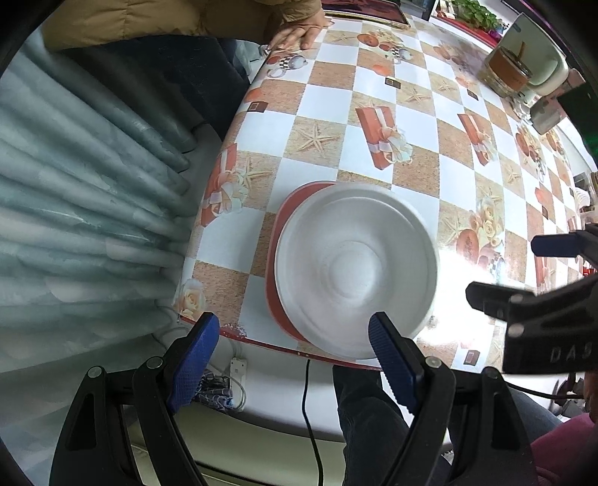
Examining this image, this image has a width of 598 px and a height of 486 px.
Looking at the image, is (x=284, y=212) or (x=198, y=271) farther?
(x=198, y=271)

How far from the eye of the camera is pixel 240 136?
25.3 centimetres

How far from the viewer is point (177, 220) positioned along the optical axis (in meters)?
0.796

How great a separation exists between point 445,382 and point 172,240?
88.0 centimetres

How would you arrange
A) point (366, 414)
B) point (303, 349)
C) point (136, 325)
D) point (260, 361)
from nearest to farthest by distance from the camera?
point (303, 349)
point (366, 414)
point (136, 325)
point (260, 361)

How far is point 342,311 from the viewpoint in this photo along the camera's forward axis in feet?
0.642

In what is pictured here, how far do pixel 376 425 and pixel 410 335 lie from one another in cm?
26.9

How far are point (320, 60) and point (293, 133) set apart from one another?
0.550ft

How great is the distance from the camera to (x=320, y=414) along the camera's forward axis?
70.9 centimetres

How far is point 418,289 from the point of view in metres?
0.173

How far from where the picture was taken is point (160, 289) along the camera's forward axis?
72.4cm

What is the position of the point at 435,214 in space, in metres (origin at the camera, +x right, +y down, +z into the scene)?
(0.166, -0.047, 0.229)

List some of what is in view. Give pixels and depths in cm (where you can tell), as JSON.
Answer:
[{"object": "white plate", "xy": [355, 276], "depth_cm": 20.6}, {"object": "desk", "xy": [378, 93], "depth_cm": 25.2}, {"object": "red plate", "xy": [270, 279]}, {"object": "curtain", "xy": [75, 179]}]

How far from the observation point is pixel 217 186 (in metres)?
0.249

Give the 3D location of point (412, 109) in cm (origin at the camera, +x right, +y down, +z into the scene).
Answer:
(16.9, -20.6, 24.7)

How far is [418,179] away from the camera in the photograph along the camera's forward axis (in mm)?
236

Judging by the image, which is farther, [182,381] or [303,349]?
[303,349]

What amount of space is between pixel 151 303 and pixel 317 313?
0.799m
